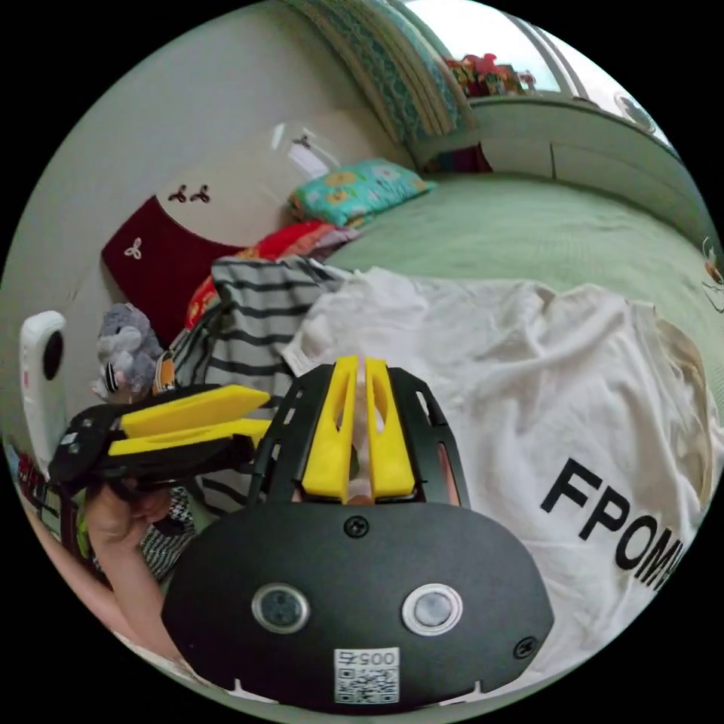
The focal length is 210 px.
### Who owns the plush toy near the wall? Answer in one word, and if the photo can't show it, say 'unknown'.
Unknown

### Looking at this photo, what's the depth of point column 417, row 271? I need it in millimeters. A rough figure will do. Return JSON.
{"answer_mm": 363}

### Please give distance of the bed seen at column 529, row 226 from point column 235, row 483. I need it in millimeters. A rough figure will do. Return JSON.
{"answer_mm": 720}

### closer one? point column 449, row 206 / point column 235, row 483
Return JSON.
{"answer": "point column 235, row 483"}

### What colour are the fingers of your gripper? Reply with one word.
Yellow

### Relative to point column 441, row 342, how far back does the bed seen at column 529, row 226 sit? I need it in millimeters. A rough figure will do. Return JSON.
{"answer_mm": 92}

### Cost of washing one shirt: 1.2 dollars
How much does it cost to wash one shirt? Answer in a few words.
1.2 dollars

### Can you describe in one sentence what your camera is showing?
A fisheye view shows two black grippers with yellow fingers in front of a bed with clothes and pillows on it, with a plush toy off to the side.

